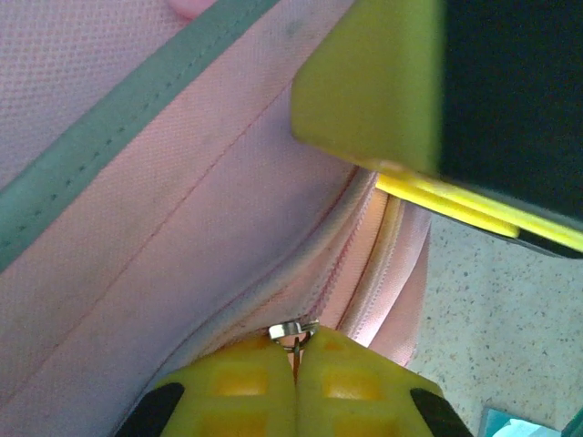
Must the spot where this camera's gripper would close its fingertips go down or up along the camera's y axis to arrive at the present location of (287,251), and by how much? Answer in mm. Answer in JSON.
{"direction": "up", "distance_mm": 26}

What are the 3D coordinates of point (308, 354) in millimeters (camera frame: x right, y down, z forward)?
(4, 29, 74)

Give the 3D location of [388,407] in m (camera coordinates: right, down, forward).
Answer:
(0.016, 0.031, 0.058)

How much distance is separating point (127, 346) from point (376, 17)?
0.071 m

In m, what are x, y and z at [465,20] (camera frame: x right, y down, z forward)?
(0.022, -0.025, 0.045)

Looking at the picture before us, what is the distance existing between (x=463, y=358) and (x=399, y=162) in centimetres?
25.9

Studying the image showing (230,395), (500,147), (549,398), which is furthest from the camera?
(549,398)

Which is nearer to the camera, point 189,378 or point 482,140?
point 482,140

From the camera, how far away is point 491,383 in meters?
0.261

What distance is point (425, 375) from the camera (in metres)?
0.243

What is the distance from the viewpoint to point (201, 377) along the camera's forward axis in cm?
6.6

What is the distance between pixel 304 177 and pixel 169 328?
0.049m

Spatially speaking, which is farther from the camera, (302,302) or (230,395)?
(302,302)

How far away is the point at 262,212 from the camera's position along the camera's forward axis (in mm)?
85

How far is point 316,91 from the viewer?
66 millimetres

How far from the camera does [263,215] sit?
0.280 feet

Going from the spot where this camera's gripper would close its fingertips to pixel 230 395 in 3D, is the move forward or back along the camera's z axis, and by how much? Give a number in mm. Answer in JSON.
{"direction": "back", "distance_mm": 29}

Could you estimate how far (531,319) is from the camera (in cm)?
28.1

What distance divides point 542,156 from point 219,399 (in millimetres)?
59

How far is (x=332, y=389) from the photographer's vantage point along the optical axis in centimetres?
6.6

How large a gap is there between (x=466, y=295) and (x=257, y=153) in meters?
0.235

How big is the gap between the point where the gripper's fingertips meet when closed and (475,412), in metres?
0.234

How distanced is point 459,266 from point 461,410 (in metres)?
0.102

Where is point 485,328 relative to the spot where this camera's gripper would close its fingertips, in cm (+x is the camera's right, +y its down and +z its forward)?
(14.5, 4.9, 17.2)

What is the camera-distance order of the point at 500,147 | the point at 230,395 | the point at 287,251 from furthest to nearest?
the point at 287,251
the point at 230,395
the point at 500,147

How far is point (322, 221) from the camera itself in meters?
0.093
